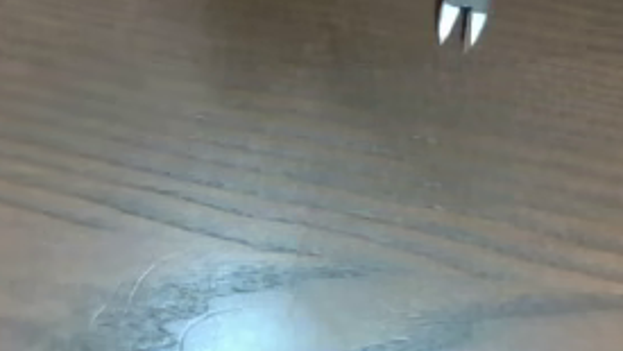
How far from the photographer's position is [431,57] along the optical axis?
24.4cm

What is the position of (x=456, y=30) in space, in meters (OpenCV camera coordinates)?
(0.049, -0.048, 0.242)

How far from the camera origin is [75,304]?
0.256m

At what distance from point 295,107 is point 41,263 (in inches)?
3.94

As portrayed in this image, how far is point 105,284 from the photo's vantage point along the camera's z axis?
25.5 centimetres

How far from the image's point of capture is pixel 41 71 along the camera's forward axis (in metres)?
0.247

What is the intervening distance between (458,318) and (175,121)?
118 millimetres

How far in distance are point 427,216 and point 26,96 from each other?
0.453ft

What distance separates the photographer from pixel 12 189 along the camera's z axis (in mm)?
252

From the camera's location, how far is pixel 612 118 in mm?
245

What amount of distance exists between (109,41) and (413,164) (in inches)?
4.22

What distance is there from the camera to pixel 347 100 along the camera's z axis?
24.6 centimetres

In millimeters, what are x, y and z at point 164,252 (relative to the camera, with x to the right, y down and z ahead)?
(-49, 26, 253)

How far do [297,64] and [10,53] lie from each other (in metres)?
0.093

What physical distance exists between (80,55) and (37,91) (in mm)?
18

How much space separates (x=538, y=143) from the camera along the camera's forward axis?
0.246 metres

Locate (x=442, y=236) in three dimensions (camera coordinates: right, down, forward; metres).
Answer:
(0.045, 0.021, 0.251)

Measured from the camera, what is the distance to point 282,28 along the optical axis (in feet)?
0.800
